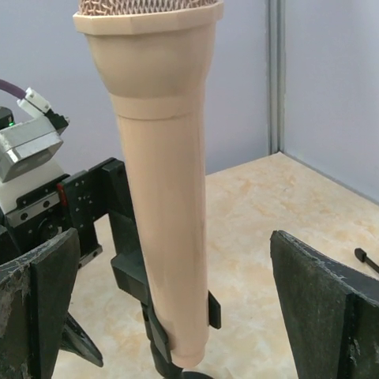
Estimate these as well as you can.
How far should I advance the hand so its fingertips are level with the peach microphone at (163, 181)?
0.009 m
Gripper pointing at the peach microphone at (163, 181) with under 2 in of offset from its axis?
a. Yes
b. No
a.
